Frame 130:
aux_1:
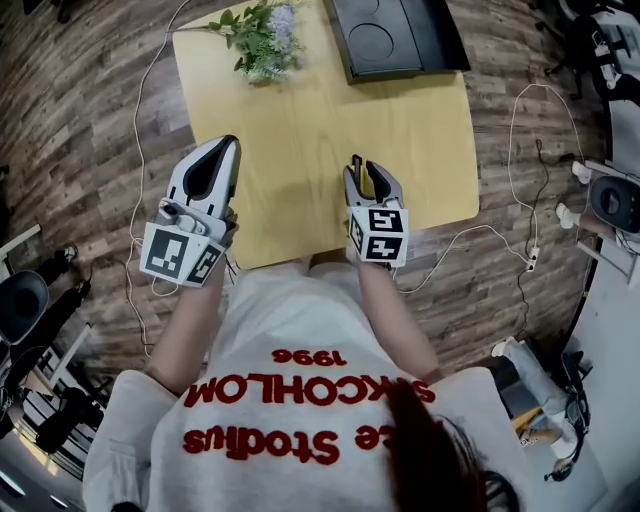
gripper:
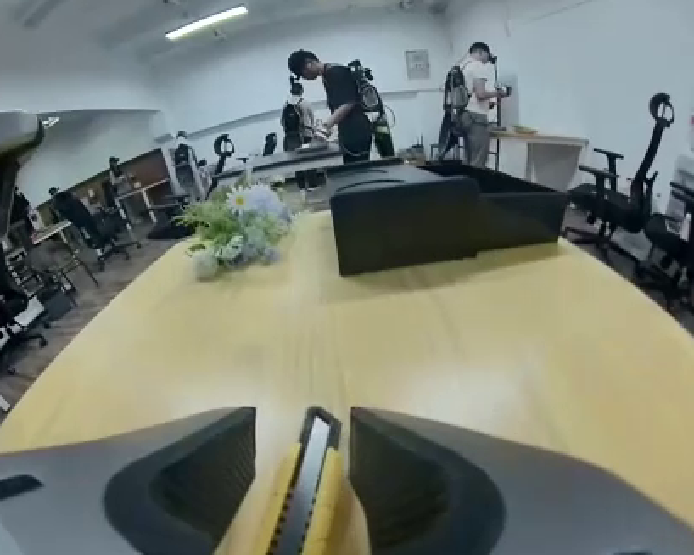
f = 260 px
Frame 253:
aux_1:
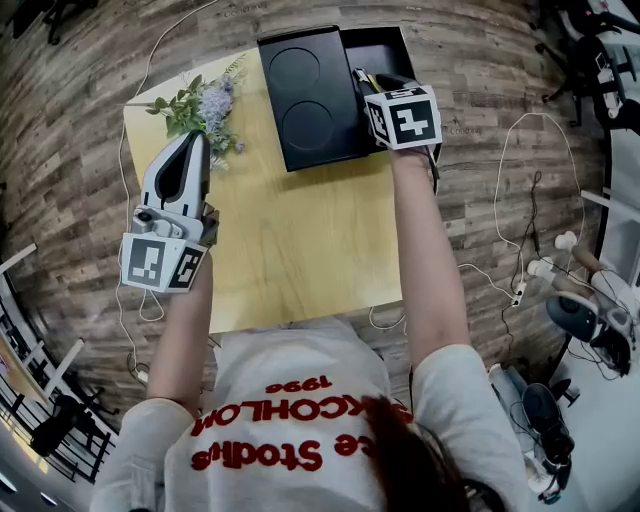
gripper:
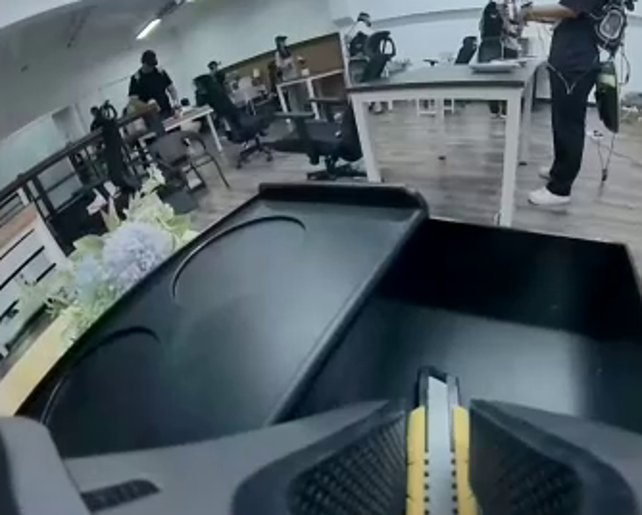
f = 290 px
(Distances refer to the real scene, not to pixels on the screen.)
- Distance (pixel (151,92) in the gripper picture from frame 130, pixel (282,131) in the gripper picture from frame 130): 8.7 feet
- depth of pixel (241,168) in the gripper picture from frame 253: 11.6 feet
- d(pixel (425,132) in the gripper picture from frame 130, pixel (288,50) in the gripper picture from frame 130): 9.4 feet
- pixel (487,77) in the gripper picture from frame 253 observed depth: 3.1 feet
